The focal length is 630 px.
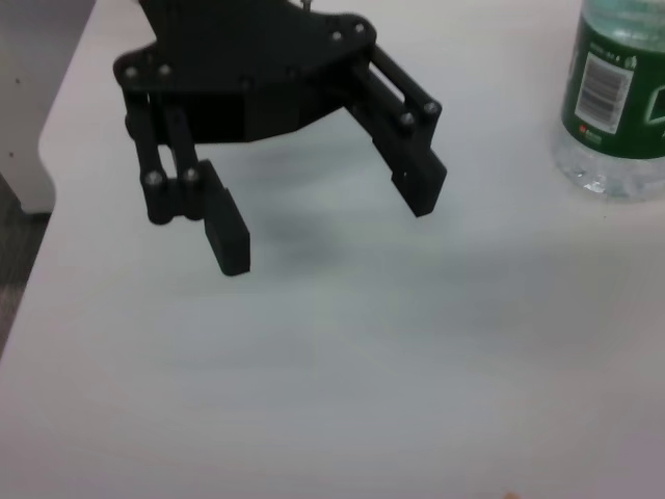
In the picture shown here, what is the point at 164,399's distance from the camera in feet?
0.834

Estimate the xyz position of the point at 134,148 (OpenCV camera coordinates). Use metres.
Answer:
(-0.116, -0.058, 0.358)

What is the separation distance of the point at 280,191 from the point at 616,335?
17.1cm

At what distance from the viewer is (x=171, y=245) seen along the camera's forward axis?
308 mm

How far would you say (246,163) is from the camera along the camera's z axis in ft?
1.121

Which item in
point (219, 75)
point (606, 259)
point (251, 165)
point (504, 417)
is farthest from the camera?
point (251, 165)

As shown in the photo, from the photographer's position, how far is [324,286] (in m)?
0.284

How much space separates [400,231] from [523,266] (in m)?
0.058

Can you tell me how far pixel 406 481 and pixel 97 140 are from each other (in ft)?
0.852

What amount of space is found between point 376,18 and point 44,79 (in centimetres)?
87.2

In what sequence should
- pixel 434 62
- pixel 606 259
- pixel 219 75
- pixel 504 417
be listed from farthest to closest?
pixel 434 62 → pixel 606 259 → pixel 504 417 → pixel 219 75

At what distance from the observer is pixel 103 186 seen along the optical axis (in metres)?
0.339

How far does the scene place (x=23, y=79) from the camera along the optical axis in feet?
3.643

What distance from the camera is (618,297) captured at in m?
0.266

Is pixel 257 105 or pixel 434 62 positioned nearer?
pixel 257 105

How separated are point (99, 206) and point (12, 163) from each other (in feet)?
3.712

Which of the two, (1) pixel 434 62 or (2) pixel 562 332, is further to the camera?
(1) pixel 434 62

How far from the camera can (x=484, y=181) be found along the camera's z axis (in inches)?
12.49

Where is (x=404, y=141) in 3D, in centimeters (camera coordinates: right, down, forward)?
(2.1, -3.6, 20.6)

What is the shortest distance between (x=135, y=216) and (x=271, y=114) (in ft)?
0.499

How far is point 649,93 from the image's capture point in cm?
24.8

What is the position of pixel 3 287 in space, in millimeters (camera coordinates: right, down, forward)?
(-680, 73, 1286)

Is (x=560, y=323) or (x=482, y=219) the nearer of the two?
(x=560, y=323)
